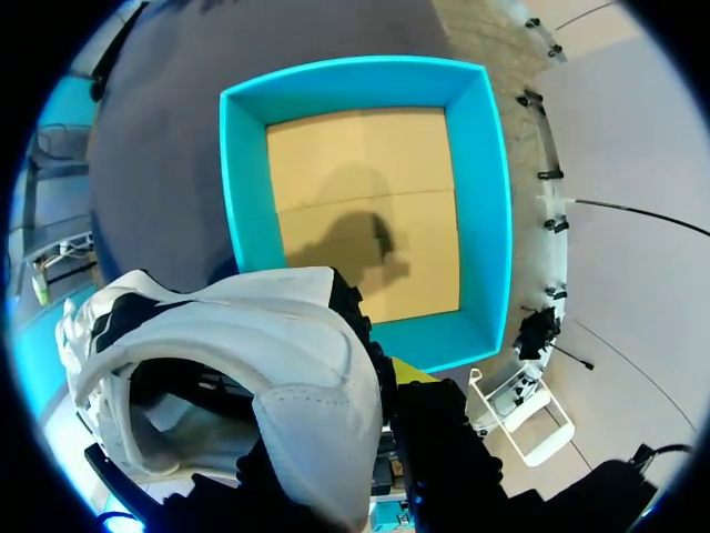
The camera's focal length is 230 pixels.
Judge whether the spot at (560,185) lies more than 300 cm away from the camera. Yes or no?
no
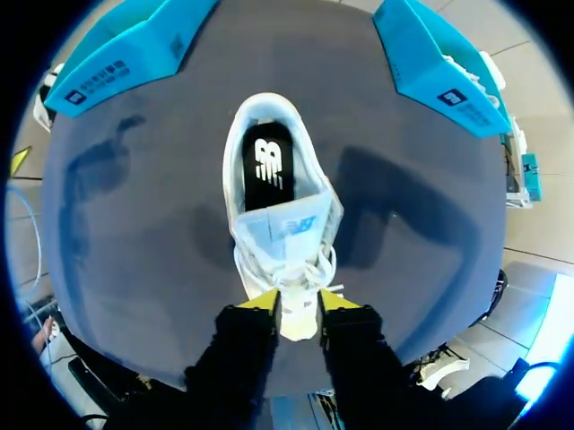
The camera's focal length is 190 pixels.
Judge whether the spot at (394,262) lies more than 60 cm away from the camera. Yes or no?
no
